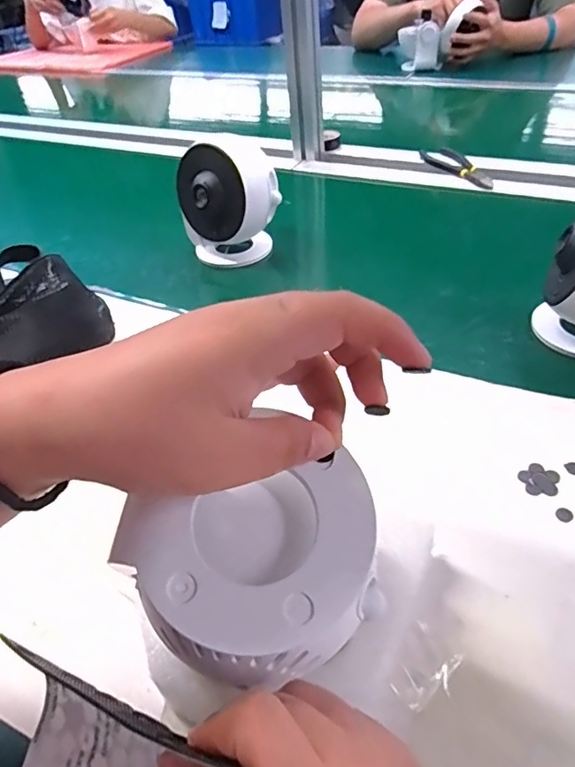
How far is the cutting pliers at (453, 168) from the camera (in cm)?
78.8
